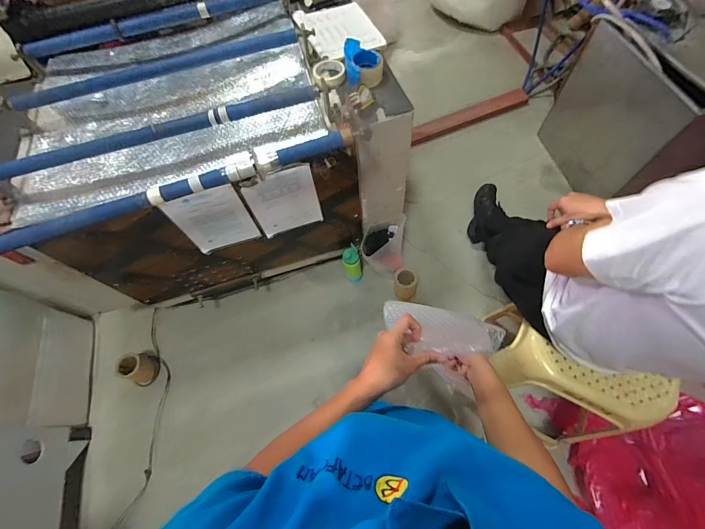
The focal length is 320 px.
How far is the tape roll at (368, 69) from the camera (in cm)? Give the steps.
Endpoints: (368, 50), (368, 88)
Actual span ≈ 10.9 cm
Span in pixels = 88 - 50 = 38 px
Depth = focal length * actual span / span in pixels = 320 * 10.9 / 38 = 91.8 cm
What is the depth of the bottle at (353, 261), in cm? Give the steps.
Endpoints: (347, 247), (357, 281)
Actual span ≈ 15.6 cm
Span in pixels = sqrt((357 - 347)^2 + (281 - 247)^2) = 35 px
Depth = focal length * actual span / span in pixels = 320 * 15.6 / 35 = 142.6 cm
